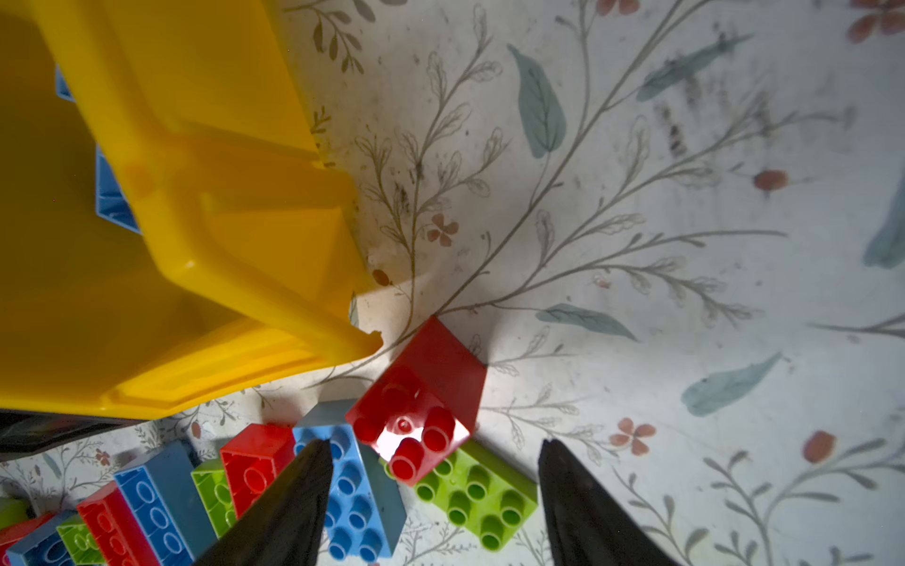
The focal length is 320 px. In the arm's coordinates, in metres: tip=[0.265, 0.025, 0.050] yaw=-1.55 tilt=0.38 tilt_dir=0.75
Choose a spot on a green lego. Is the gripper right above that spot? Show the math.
Green lego: pixel (485, 496)
Where the gripper would land: (441, 457)
Gap right in the image: about 0.011 m
Gap up in the image: about -0.036 m
Image right, in the arm's axes = (cos(yaw), sin(yaw)) = (cos(-1.55), sin(-1.55)) = (0.021, -1.000)
Image up, in the arm's axes = (-sin(yaw), cos(yaw)) = (1.000, 0.021)
Move = gap right * image right + gap up * image up = 0.011 * (0.021, -1.000) + (-0.036) * (1.000, 0.021) = (-0.036, -0.012) m
Goal = tip + move = (0.265, 0.025) + (-0.036, -0.012) = (0.229, 0.013) m
Distance to move = sqrt((-0.036)^2 + (-0.012)^2) = 0.038 m
Lined up (within 0.02 m)? 0.038 >= 0.02, so no
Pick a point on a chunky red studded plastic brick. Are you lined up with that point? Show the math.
Chunky red studded plastic brick: pixel (413, 417)
Where the gripper would land: (441, 457)
Gap right in the image: about -0.010 m
Gap up in the image: about 0.010 m
Image right, in the arm's axes = (cos(yaw), sin(yaw)) = (cos(-1.55), sin(-1.55)) = (0.021, -1.000)
Image up, in the arm's axes = (-sin(yaw), cos(yaw)) = (1.000, 0.021)
Move = gap right * image right + gap up * image up = -0.010 * (0.021, -1.000) + 0.010 * (1.000, 0.021) = (0.010, 0.010) m
Goal = tip + move = (0.265, 0.025) + (0.010, 0.010) = (0.275, 0.035) m
Distance to move = sqrt(0.010^2 + 0.010^2) = 0.014 m
Lined up (within 0.02 m)? 0.014 < 0.02, so yes
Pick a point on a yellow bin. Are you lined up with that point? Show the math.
Yellow bin: pixel (118, 343)
Where the gripper would land: (441, 457)
Gap right in the image: about -0.147 m
Gap up in the image: about 0.015 m
Image right, in the arm's axes = (cos(yaw), sin(yaw)) = (cos(-1.55), sin(-1.55)) = (0.021, -1.000)
Image up, in the arm's axes = (-sin(yaw), cos(yaw)) = (1.000, 0.021)
Move = gap right * image right + gap up * image up = -0.147 * (0.021, -1.000) + 0.015 * (1.000, 0.021) = (0.012, 0.147) m
Goal = tip + move = (0.265, 0.025) + (0.012, 0.147) = (0.277, 0.172) m
Distance to move = sqrt(0.012^2 + 0.147^2) = 0.147 m
Lined up (within 0.02 m)? 0.147 >= 0.02, so no
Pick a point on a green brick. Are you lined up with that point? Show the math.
Green brick: pixel (209, 476)
Where the gripper would land: (441, 457)
Gap right in the image: about -0.147 m
Gap up in the image: about -0.071 m
Image right, in the arm's axes = (cos(yaw), sin(yaw)) = (cos(-1.55), sin(-1.55)) = (0.021, -1.000)
Image up, in the arm's axes = (-sin(yaw), cos(yaw)) = (1.000, 0.021)
Move = gap right * image right + gap up * image up = -0.147 * (0.021, -1.000) + (-0.071) * (1.000, 0.021) = (-0.074, 0.146) m
Goal = tip + move = (0.265, 0.025) + (-0.074, 0.146) = (0.191, 0.171) m
Distance to move = sqrt((-0.074)^2 + 0.146^2) = 0.164 m
Lined up (within 0.02 m)? 0.164 >= 0.02, so no
